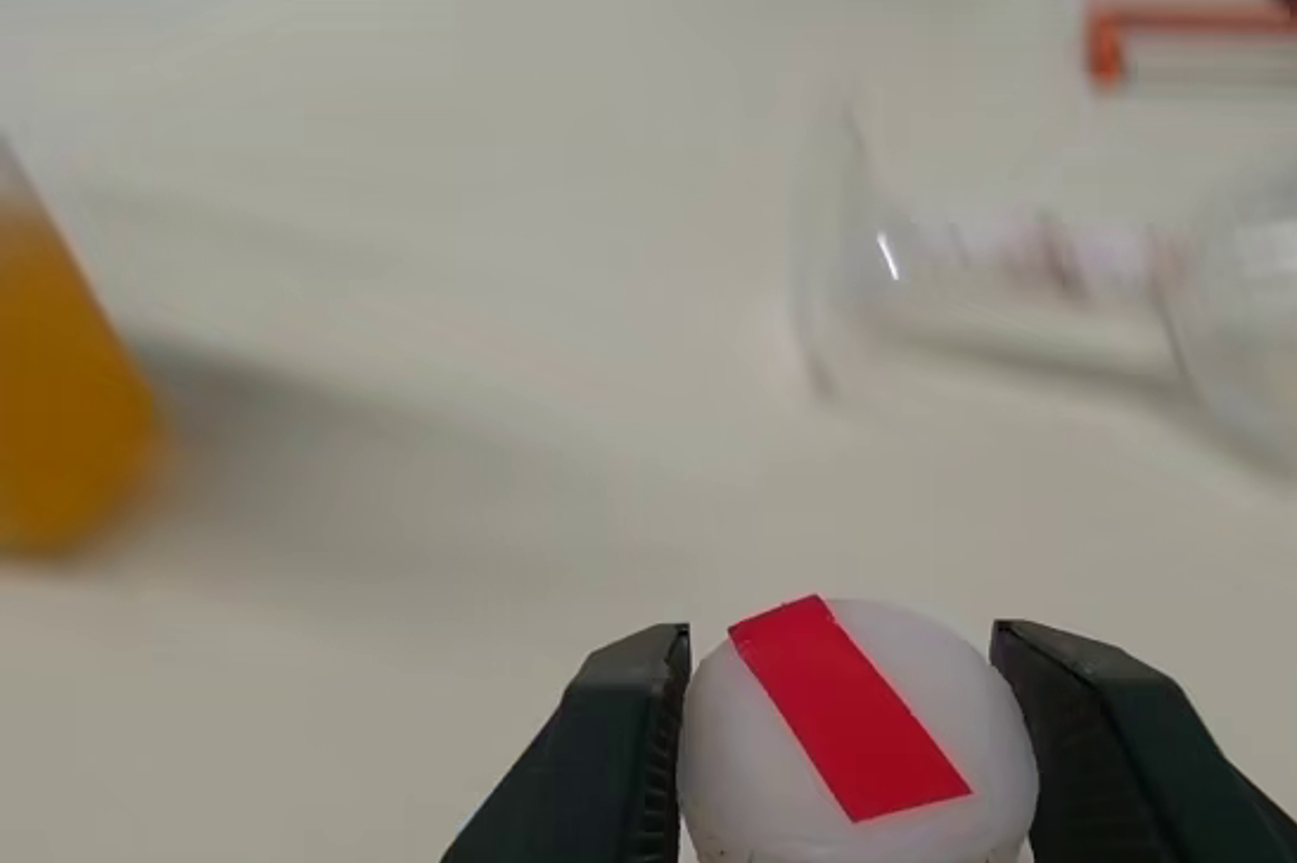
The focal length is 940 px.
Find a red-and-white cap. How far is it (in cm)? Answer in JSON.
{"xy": [857, 776], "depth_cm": 7.7}
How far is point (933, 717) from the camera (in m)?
0.083
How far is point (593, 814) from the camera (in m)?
0.065
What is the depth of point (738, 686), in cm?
8.7
